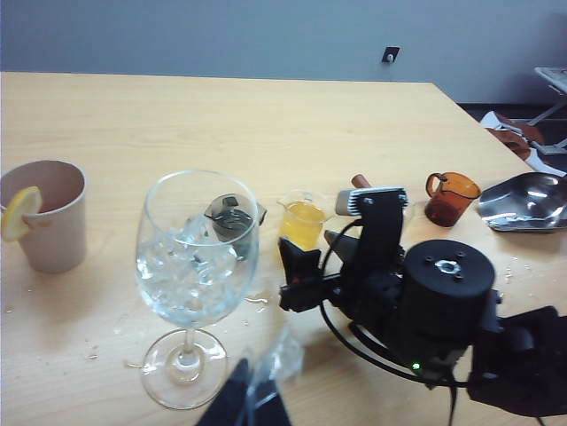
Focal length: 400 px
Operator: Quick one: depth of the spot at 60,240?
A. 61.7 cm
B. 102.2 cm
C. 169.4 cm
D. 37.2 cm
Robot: D.
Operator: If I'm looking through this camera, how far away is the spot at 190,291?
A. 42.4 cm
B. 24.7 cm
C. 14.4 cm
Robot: B.
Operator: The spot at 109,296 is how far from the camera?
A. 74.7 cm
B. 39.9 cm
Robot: B.
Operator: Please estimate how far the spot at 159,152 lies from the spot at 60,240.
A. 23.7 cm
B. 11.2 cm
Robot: A.
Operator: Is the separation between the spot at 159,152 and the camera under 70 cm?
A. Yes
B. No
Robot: A.
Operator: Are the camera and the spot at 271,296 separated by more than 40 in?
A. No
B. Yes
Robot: A.
